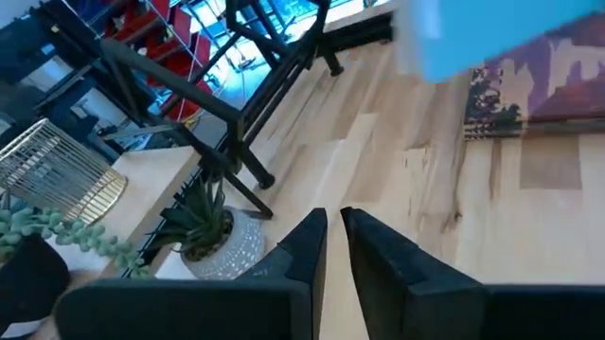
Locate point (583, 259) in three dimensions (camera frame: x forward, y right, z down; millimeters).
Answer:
(246, 230, 73)

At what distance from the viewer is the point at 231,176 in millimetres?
393

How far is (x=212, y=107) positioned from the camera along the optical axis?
391mm

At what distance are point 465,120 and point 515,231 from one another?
156mm

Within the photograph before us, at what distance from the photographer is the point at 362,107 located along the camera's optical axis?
551mm

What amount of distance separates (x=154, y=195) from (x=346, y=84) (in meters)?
0.449

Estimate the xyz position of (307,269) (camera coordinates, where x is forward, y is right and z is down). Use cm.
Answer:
(6.4, 0.1, 2.1)

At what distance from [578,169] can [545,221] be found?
70 millimetres

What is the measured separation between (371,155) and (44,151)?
41.3 centimetres

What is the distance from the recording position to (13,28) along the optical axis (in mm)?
2698

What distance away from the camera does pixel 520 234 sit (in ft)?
0.921

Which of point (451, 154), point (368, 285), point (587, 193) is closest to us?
point (368, 285)

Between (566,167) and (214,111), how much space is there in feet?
1.300

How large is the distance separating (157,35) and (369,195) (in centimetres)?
380.6

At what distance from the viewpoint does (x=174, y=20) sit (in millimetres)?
3314

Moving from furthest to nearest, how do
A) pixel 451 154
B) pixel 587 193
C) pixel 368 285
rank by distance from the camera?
pixel 451 154 > pixel 587 193 > pixel 368 285

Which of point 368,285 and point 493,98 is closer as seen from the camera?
point 368,285

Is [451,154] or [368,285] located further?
[451,154]

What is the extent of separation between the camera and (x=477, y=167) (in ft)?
1.158

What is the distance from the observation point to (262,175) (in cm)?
49.0

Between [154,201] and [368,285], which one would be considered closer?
[368,285]

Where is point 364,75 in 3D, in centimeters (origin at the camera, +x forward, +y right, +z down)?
(63.0, 12.8, -19.4)

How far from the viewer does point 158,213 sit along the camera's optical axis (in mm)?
310
